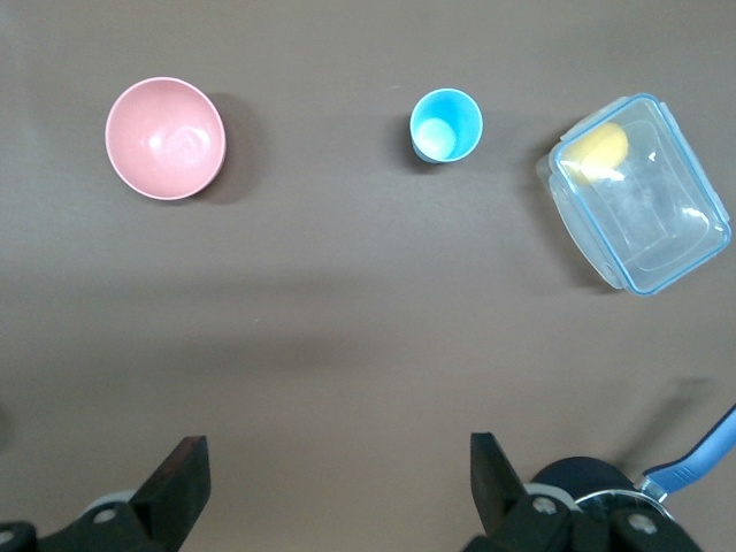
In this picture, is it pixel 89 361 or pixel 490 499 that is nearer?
pixel 490 499

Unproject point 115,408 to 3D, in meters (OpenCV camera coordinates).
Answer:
(-0.342, 0.176, 0.591)

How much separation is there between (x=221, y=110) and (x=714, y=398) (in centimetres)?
74.5

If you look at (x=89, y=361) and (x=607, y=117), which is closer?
(x=607, y=117)

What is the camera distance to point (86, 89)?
54.6 centimetres

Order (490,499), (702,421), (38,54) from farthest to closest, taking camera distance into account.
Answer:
(702,421) > (38,54) > (490,499)

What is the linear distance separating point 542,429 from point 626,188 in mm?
326

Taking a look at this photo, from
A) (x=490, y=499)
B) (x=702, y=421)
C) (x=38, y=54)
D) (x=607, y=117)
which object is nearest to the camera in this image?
(x=490, y=499)

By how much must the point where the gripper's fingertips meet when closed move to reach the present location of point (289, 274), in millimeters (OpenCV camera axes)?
(-94, -64, 408)

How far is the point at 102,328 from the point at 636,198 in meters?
0.68

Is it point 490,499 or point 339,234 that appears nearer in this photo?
point 490,499

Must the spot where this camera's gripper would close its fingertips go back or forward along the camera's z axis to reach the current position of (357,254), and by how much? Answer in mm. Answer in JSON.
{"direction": "forward", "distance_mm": 405}

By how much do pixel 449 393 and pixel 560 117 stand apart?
1.243 feet

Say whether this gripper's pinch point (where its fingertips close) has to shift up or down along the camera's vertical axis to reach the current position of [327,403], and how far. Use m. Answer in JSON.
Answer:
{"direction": "down", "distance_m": 0.106}

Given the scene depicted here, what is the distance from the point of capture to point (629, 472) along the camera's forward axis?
60.2cm

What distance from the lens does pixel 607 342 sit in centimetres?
58.2

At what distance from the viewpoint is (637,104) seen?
0.48 metres

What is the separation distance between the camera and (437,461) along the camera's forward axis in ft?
1.97

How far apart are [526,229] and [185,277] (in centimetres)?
44.0

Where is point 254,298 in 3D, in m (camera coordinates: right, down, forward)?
(-0.150, 0.026, 0.575)

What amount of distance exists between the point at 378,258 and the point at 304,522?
379 mm

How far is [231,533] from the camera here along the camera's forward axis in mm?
611

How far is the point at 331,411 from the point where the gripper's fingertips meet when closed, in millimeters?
446

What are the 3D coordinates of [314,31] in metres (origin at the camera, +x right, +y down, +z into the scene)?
(-0.069, -0.300, 0.539)

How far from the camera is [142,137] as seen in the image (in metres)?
0.53

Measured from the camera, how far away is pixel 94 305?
0.58m

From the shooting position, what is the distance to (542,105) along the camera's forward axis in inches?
21.58
